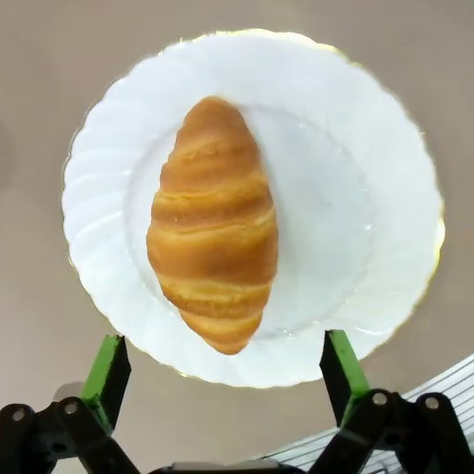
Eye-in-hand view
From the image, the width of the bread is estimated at six centimetres.
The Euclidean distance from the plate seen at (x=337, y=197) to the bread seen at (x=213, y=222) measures seven centimetres.
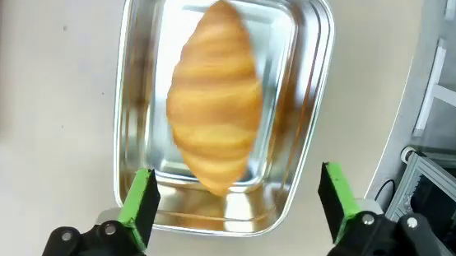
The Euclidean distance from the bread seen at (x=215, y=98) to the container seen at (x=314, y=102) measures six centimetres.
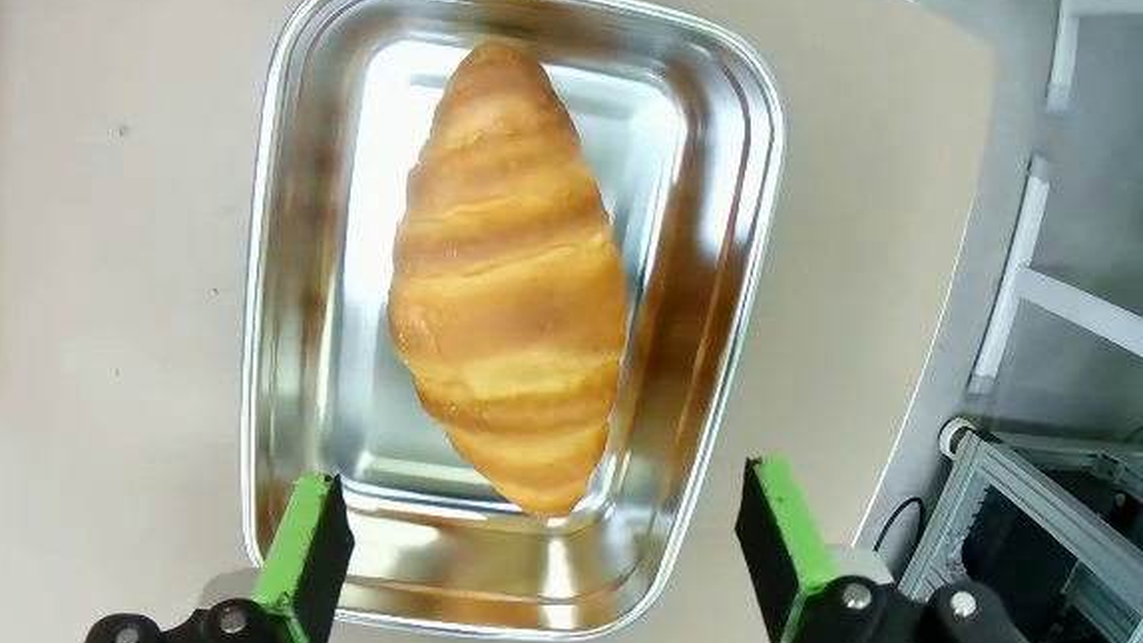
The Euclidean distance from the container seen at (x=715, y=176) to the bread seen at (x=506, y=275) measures seven centimetres.
